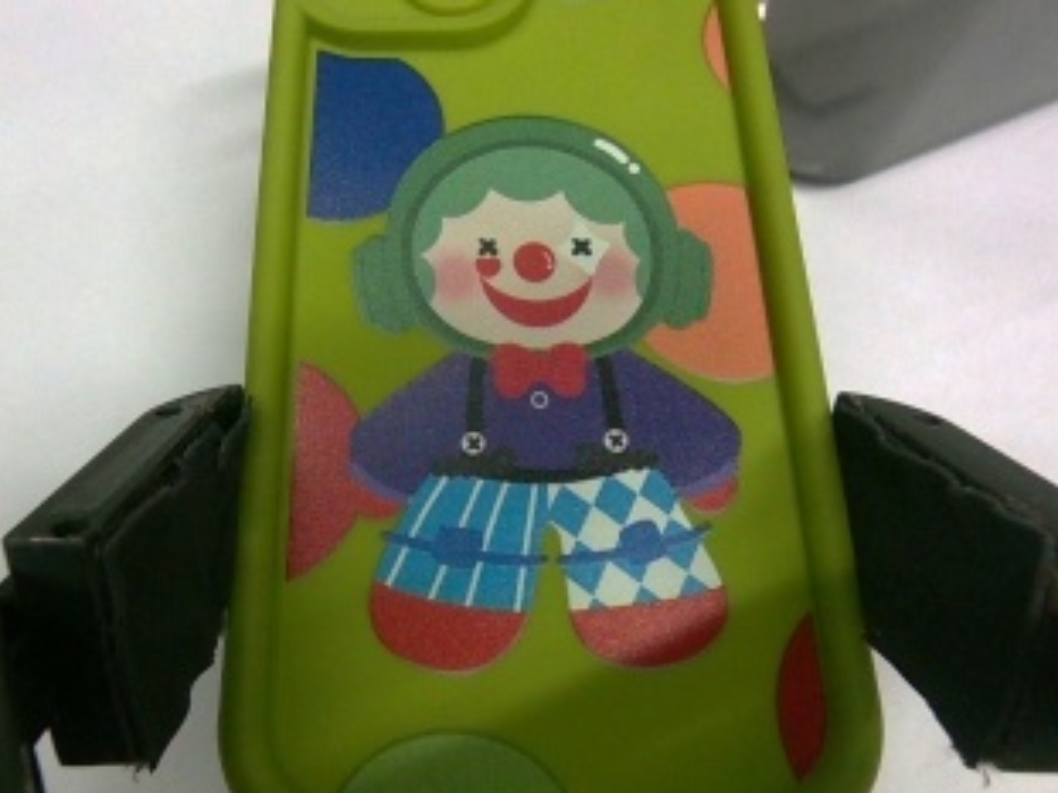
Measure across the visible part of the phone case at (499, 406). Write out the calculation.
True span ~ 6.8 cm
Edges: (256, 406), (824, 406)
Span in the image = 824 - 256 = 568 px
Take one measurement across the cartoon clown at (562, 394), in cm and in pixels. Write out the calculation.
True span ~ 3.8 cm
Edges: (389, 394), (702, 394)
Span in the image = 702 - 389 = 313 px
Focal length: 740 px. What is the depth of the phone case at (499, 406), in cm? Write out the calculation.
Depth = focal length * true span / span in the image = 740 * 6.8 / 568 = 8.9 cm
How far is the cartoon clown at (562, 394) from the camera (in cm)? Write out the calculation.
Depth = focal length * true span / span in the image = 740 * 3.8 / 313 = 9.0 cm
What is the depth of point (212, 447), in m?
0.080
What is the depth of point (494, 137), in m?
0.099
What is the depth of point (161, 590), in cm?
6.9
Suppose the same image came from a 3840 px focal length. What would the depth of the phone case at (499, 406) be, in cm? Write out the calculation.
Depth = focal length * true span / span in the image = 3840 * 6.8 / 568 = 46.0 cm
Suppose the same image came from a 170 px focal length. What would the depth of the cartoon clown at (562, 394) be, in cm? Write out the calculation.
Depth = focal length * true span / span in the image = 170 * 3.8 / 313 = 2.1 cm
